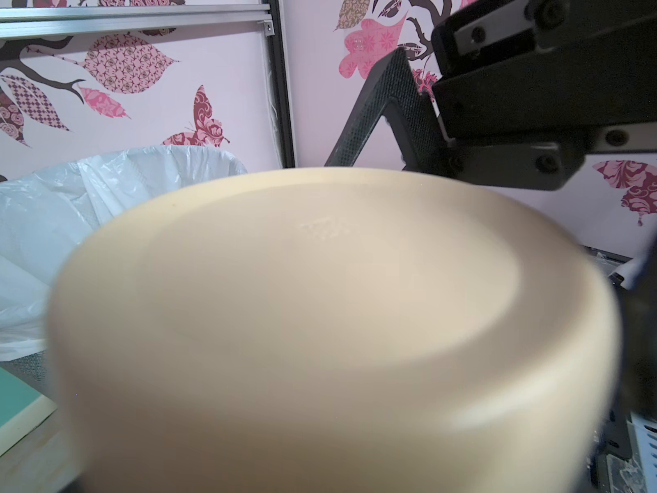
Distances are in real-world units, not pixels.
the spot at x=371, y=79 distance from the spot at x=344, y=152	3.3 centimetres.
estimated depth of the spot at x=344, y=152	10.5 centimetres.
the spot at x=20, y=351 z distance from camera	16.0 centimetres.
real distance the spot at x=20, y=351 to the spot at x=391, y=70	24.7 centimetres.
